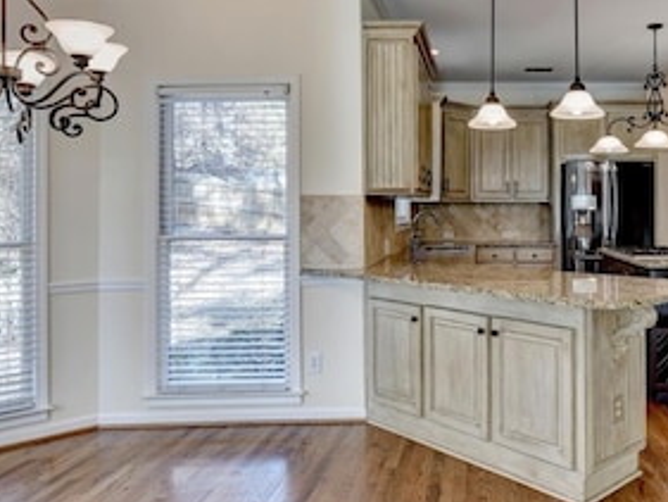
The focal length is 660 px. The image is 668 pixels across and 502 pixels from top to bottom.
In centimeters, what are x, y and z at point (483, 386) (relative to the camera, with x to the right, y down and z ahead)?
(74, 66, 320)

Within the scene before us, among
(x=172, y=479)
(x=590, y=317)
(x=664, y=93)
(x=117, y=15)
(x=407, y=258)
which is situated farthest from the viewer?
(x=664, y=93)

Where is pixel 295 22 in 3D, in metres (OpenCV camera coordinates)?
(-0.20, -1.36, 4.00)

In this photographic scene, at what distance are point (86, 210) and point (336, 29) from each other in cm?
178

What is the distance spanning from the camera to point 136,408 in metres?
4.35

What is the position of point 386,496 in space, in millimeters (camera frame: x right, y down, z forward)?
(258, 1075, 3048)

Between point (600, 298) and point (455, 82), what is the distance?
4923 millimetres

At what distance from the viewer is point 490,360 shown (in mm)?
3166

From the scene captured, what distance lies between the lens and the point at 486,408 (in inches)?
126

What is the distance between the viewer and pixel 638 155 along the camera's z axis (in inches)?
260

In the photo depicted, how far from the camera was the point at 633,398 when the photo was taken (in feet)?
9.67

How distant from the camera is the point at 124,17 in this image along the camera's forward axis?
4.20 metres

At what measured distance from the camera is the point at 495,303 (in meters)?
3.11

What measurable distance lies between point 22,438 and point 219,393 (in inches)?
40.2

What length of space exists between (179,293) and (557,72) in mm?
4242

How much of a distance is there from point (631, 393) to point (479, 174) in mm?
3998

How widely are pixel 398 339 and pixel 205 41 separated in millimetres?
2080

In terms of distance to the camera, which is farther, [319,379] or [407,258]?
[407,258]

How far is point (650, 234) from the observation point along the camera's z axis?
644cm

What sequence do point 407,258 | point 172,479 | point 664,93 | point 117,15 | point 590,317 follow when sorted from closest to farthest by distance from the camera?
point 590,317 → point 172,479 → point 117,15 → point 407,258 → point 664,93

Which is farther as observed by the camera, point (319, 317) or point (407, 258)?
point (407, 258)

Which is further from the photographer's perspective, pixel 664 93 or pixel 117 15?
pixel 664 93

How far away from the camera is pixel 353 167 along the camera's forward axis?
3.98 m
